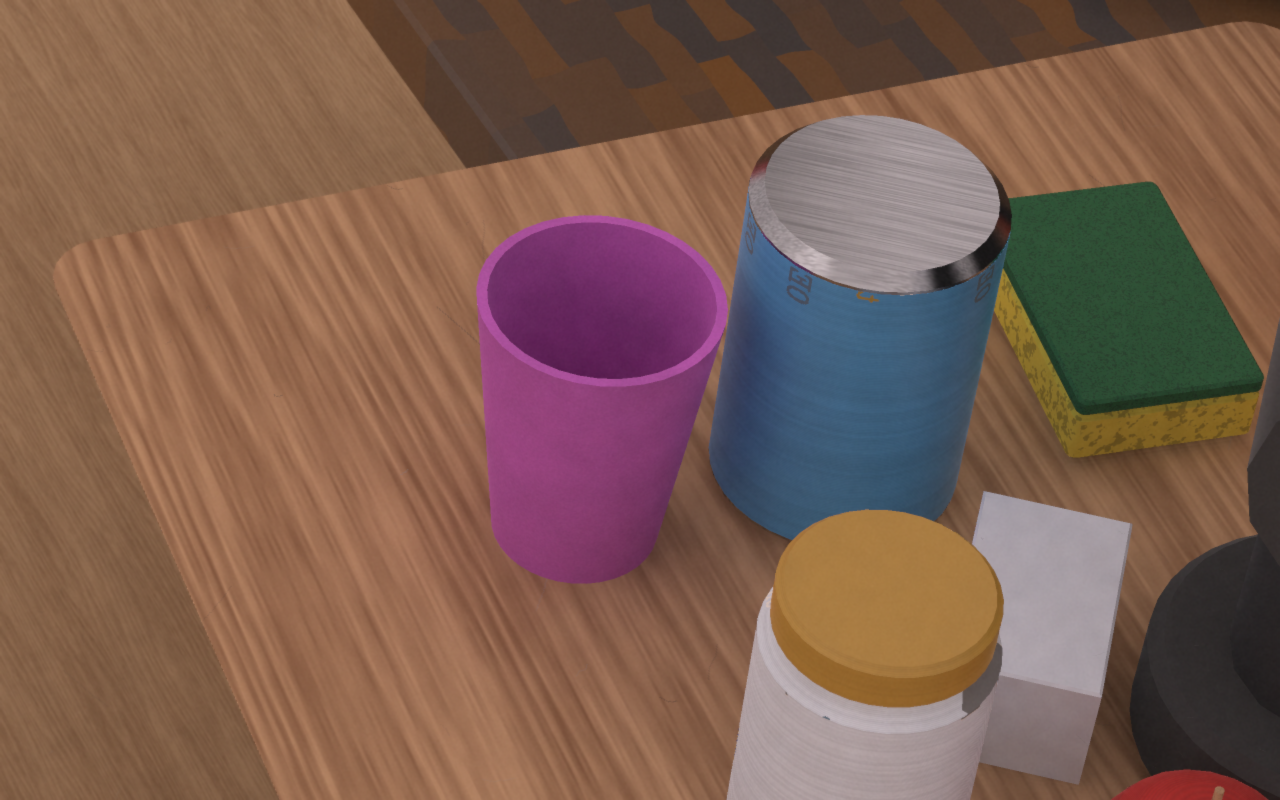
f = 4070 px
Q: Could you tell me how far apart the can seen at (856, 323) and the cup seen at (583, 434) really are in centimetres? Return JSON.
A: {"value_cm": 8}
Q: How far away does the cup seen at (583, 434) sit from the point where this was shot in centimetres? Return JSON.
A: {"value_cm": 111}
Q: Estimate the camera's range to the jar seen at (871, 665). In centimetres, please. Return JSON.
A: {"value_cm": 100}
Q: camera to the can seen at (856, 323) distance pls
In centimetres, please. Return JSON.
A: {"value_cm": 112}
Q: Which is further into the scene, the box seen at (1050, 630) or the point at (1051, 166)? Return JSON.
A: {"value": "point at (1051, 166)"}
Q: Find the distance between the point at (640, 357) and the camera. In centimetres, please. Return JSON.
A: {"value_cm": 117}
